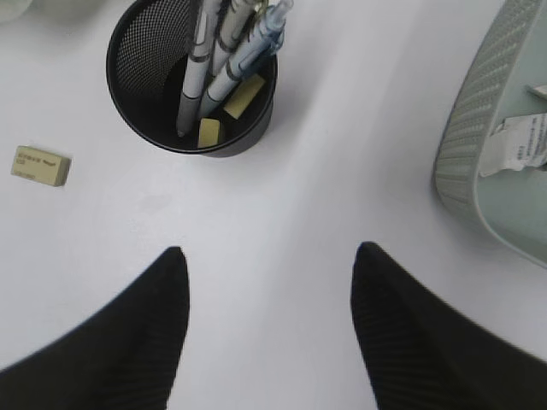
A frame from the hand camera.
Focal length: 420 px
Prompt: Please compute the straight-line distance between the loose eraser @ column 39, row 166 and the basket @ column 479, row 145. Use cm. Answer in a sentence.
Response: The segment joining the loose eraser and the basket has a length of 28.0 cm.

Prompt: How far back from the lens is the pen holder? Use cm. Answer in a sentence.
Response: In this image, the depth of the pen holder is roughly 23.4 cm.

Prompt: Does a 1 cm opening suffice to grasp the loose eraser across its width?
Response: No.

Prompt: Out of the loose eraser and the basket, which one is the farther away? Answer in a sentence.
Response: Between the loose eraser and the basket, the object deeper in the scene is the loose eraser.

